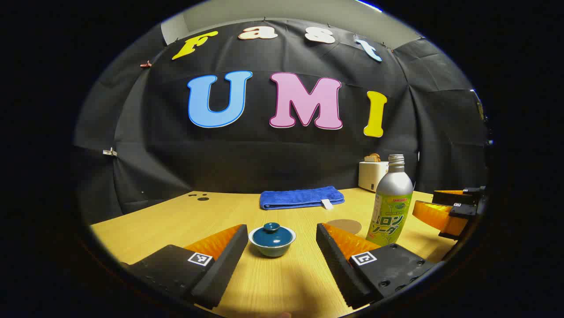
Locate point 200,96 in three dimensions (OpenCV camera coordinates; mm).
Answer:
(-397, -366, 538)

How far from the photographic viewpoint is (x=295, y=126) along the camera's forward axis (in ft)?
2.123

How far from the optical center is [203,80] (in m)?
0.518

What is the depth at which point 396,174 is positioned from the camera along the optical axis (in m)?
0.155

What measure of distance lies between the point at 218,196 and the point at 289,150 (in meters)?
0.444

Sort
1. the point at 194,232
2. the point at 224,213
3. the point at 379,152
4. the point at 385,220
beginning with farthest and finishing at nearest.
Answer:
the point at 379,152 > the point at 224,213 > the point at 194,232 > the point at 385,220

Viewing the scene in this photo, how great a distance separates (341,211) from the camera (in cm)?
42.6

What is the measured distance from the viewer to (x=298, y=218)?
398mm

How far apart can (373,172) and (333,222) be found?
44.2 cm

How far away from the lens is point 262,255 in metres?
0.209

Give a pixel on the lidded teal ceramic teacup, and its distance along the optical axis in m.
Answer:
[272,239], 0.193 m

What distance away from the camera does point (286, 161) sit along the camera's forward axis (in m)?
0.688

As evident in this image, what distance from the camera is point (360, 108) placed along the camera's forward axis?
0.648 meters

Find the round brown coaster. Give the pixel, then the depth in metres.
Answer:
[344,226], 0.297 metres

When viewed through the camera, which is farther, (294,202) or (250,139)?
(250,139)

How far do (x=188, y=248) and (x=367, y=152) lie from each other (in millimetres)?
896

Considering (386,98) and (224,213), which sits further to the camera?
(386,98)

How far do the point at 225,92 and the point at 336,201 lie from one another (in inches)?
29.29

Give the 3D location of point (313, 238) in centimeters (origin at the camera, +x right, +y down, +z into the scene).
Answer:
(7.1, 19.5, 26.8)
